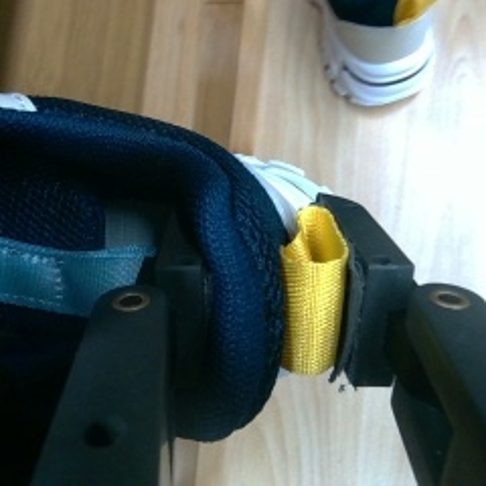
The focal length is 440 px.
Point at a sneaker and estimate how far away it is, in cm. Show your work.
Pixel: (375, 55)
Opposite edges: (322, 52), (432, 52)
Size in pixels = 432 - 322 = 110 px
Physical size: about 8.2 cm
Depth = focal length * physical size / size in pixels = 440 * 8.2 / 110 = 32.8 cm
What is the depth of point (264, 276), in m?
0.085
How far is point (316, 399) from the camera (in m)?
0.344
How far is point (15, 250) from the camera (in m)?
0.102
